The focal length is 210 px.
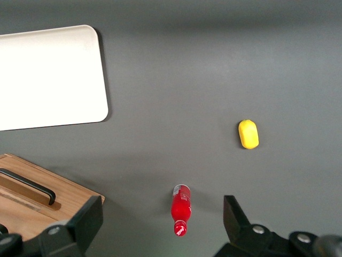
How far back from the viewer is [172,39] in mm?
557

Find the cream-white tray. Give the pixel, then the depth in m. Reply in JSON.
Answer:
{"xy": [48, 75], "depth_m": 0.583}

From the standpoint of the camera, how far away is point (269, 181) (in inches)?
24.09

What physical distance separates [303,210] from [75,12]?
0.875 metres

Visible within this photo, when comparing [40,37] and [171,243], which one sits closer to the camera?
[40,37]

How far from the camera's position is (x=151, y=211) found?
0.640 meters

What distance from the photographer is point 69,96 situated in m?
0.590

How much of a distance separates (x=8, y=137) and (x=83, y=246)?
679 mm

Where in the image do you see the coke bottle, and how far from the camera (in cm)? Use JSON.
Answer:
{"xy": [181, 208], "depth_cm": 50.5}

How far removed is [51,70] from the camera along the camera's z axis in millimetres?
580

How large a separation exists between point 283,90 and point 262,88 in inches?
2.29

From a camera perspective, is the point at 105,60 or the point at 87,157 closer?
the point at 105,60

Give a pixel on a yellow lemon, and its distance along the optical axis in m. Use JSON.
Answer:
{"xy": [248, 133], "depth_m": 0.546}

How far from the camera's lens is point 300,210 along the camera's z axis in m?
0.622

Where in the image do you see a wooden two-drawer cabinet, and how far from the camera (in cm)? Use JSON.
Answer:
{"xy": [37, 198], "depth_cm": 50.5}

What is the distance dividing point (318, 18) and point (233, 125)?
352mm

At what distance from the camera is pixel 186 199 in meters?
0.554

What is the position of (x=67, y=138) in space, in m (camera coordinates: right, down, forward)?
(-0.316, 0.029, 0.612)

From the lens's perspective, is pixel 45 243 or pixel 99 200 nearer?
pixel 45 243

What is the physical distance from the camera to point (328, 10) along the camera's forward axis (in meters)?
0.532

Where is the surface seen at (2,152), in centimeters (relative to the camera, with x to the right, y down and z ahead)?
(-52.6, 7.4, 62.7)
